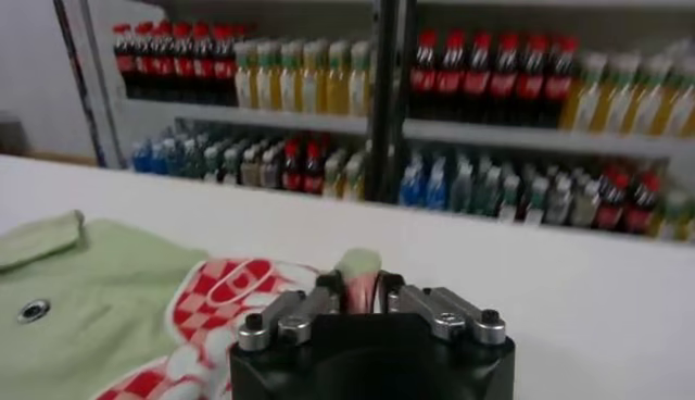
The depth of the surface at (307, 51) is 106.0 cm.
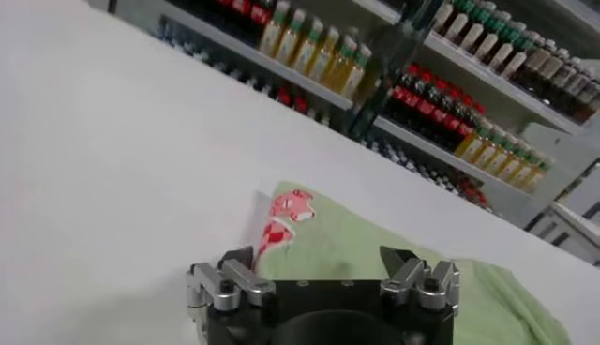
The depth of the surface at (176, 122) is 35.5 cm.
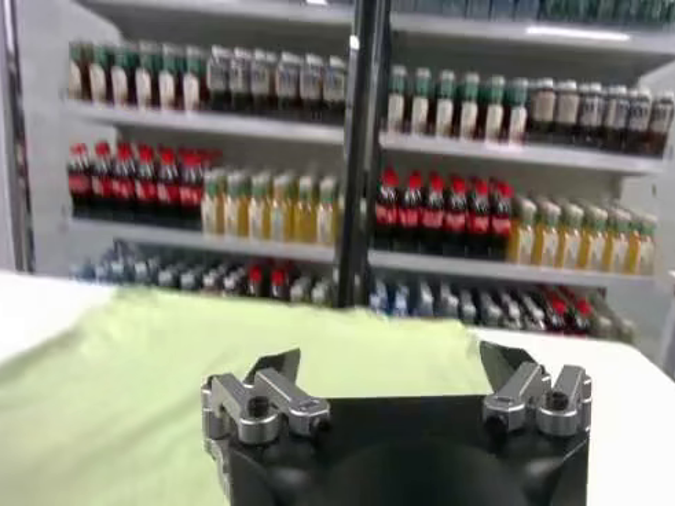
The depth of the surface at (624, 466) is 30.7 cm.
